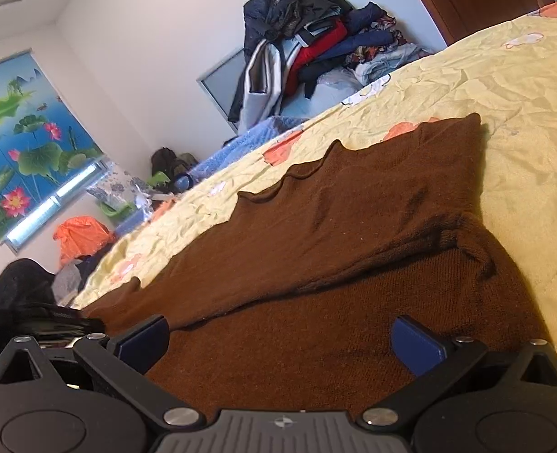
**What's the depth of point [409, 288] in this frame? A rough figure will do. Reply in plain English.**
I'd estimate 16 centimeters.

**Point [428, 300] — depth? A rough figure will do. Reply in plain English.**
Close to 14 centimeters.

**the depth at point [47, 78]? A rough figure will do. Reply in plain English.**
246 centimeters, roughly.

**Which is nearer to us in this shot, point [318, 17] or point [224, 259]? Reply in plain English.**
It's point [224, 259].

**Estimate how far from the lens point [454, 293] is. A rough figure will do. Reply in plain English.**
Depth: 13 centimeters.

**Tell me how far into the scene point [530, 225] sits, measured from the camera. A rough figure will do. Reply in plain English.**
Somewhere near 14 centimeters.

**Estimate, in the real 3D scene, the distance from point [47, 78] to point [530, 225]. A rough figure will do. Reply in plain English.**
Roughly 359 centimeters in a straight line.

